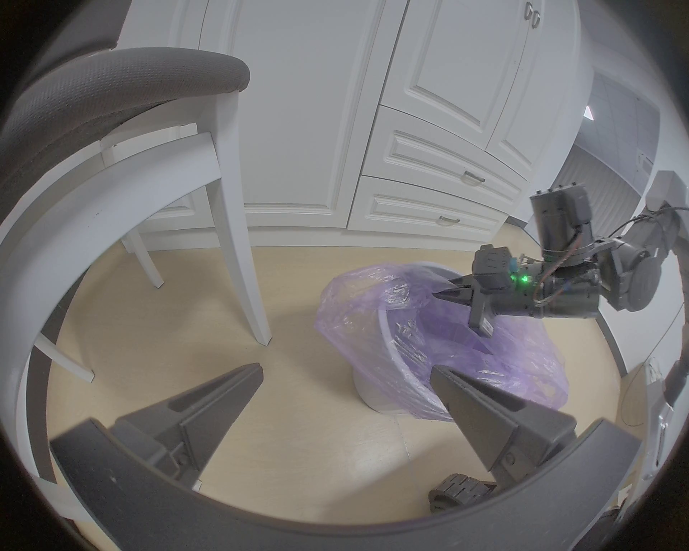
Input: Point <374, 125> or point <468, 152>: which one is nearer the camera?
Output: Point <374, 125>
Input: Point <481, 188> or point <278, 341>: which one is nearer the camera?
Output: Point <278, 341>
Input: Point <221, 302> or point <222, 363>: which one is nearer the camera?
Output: Point <222, 363>
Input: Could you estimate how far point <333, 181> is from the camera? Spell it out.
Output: Eighteen inches
